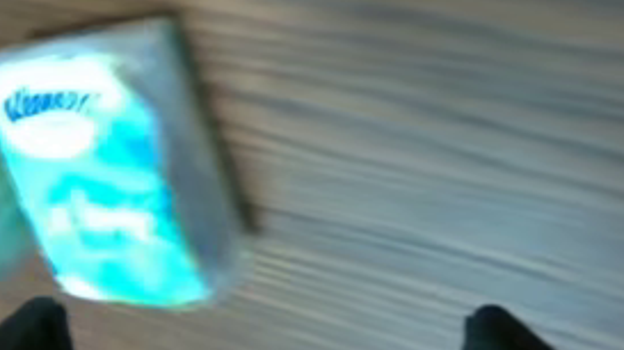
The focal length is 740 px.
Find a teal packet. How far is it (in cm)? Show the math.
Position in the image: (90, 108)
Edge pixels: (66, 35), (160, 305)
Span in the image = √((160 - 66)² + (305 - 35)²) = 286 px
True span ≈ 7.3 cm
Depth = focal length × true span / span in the image = 740 × 7.3 / 286 = 18.9 cm
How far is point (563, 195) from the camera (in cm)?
17.5
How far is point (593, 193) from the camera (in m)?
0.172
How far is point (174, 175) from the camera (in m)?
0.184
